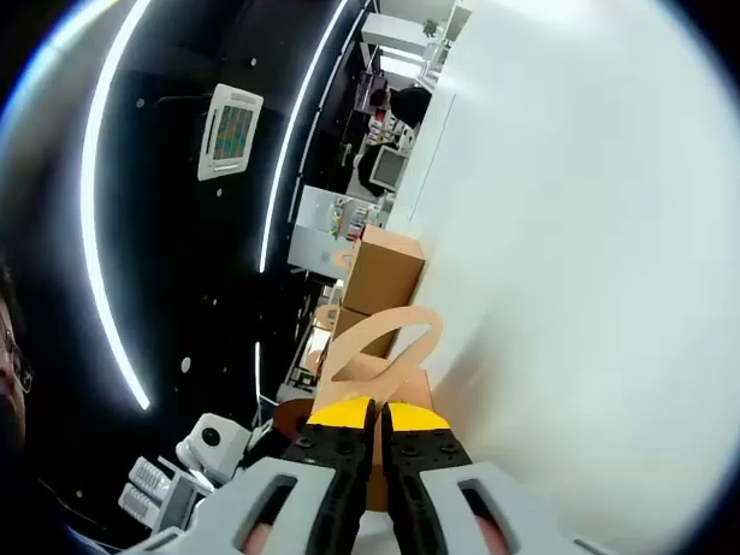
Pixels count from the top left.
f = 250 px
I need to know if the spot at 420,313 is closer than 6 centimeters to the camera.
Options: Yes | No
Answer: No
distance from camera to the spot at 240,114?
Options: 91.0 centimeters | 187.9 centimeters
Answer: 187.9 centimeters
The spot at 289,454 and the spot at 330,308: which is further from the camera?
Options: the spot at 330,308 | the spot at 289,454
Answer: the spot at 330,308
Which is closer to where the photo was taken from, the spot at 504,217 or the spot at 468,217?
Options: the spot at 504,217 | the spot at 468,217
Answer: the spot at 504,217
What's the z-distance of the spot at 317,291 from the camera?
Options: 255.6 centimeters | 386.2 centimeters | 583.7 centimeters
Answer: 583.7 centimeters
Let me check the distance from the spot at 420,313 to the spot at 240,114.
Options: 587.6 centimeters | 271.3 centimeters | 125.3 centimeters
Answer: 271.3 centimeters
